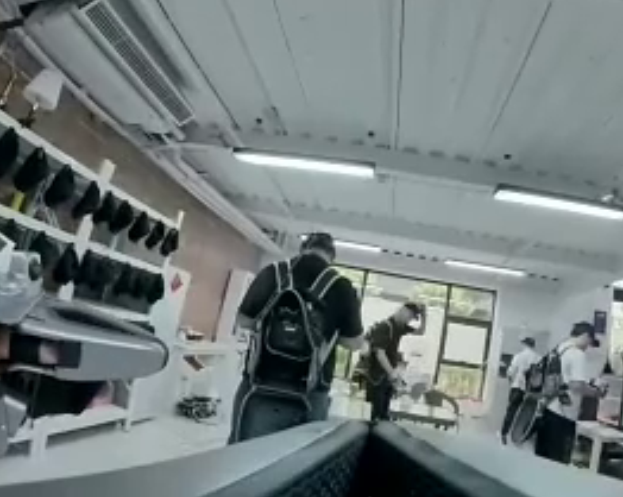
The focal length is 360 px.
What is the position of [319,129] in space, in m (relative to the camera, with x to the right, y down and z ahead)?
(0.059, -1.075, 3.170)

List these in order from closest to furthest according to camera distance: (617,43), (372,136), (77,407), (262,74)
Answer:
(77,407), (617,43), (262,74), (372,136)

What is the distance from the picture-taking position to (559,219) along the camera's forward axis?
11.338ft

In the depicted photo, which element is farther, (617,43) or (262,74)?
(262,74)

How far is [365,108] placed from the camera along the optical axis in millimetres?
2671

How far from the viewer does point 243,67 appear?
2556 millimetres

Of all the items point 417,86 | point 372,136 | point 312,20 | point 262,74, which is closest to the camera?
point 312,20

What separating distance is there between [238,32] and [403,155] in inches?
67.26

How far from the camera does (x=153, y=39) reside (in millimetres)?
2381

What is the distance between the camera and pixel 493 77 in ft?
6.339

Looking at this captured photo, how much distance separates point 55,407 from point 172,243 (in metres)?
3.191

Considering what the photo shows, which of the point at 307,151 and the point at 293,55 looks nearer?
the point at 293,55

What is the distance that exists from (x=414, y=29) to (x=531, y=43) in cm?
66.4

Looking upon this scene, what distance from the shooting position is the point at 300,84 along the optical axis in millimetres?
2592

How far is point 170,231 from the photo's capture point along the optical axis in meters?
3.209

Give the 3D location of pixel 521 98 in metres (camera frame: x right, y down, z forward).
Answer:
(1.363, -1.008, 2.012)

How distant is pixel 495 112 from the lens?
2237 millimetres

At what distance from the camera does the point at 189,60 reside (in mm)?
2544

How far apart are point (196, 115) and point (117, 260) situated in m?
1.590

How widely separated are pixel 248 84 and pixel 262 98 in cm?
19.4

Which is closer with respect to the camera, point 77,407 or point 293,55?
point 77,407

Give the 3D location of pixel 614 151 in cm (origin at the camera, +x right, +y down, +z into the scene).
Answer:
(228.6, -76.4, 210.4)

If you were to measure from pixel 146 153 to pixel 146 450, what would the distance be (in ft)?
9.066
